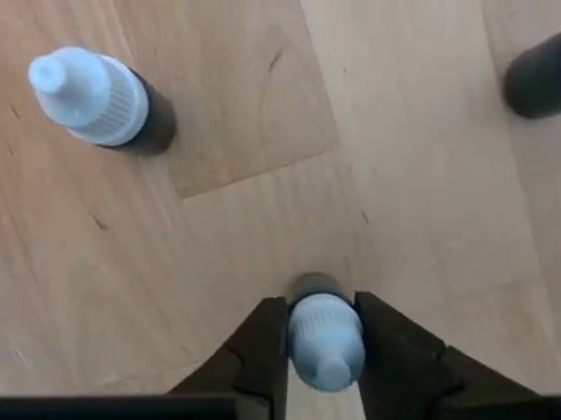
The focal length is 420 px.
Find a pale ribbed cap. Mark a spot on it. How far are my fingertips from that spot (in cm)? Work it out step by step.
Where the fingertips would meet: pixel (320, 308), depth ≈ 10.9 cm
Pale ribbed cap: pixel (91, 97), depth ≈ 7.3 cm
Ahead = object depth − fingertip depth = 7.3 − 10.9 = -3.6 cm
Right of the fingertips ≈ -4.3 cm
Down from the fingertips ≈ -4.3 cm
Distance = √(ahead² + right² + down²) = √((-3.6)² + (-4.3)² + (-4.3)²) = 7.1 cm
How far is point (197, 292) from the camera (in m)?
0.116
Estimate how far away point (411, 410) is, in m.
0.066
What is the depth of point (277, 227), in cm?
11.4
